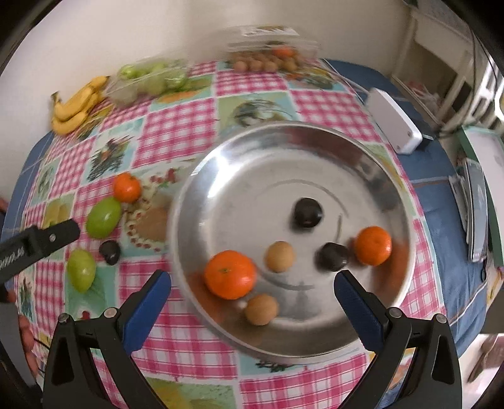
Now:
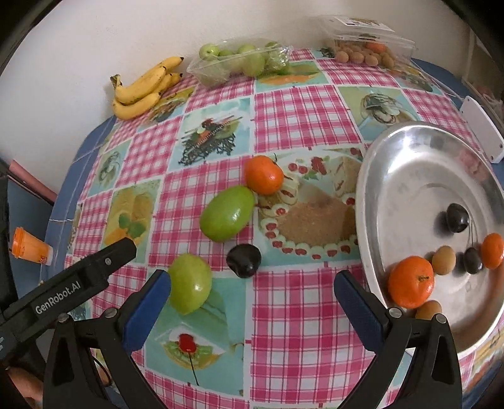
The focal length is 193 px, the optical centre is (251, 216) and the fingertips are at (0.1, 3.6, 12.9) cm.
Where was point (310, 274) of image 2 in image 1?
[152, 263]
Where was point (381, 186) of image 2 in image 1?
[217, 188]
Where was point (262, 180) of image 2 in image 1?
[119, 192]
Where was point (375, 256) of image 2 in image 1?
[193, 252]
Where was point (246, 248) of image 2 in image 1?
[109, 244]
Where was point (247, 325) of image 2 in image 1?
[116, 302]
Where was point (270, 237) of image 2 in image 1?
[130, 235]
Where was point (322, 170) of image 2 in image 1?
[172, 180]
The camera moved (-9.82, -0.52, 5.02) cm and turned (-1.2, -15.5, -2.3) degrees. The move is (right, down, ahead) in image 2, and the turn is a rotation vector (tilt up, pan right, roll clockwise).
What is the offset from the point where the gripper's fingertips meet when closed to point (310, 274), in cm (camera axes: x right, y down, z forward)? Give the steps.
Match in image 1: (152, 263)
Lens distortion: too large to triangulate
Depth by eye ≈ 14.4 cm
Right of the camera ≈ 4.7 cm
Down from the camera ≈ 4.6 cm
From the fingertips = (right, down, depth) − fingertips = (4.7, 4.6, 14.4) − (0.1, 3.6, 12.9) = (4.6, 1.0, 1.5) cm
Between the fingers? maybe
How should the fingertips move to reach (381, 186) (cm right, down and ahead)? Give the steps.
Match in image 1: (217, 188)
Lens distortion: too large to triangulate
Depth by eye ≈ 14.5 cm
Right of the camera ≈ 11.9 cm
Down from the camera ≈ -2.7 cm
From the fingertips = (right, down, depth) − fingertips = (11.9, -2.7, 14.5) − (0.1, 3.6, 12.9) = (11.8, -6.3, 1.6) cm
Between the fingers? no
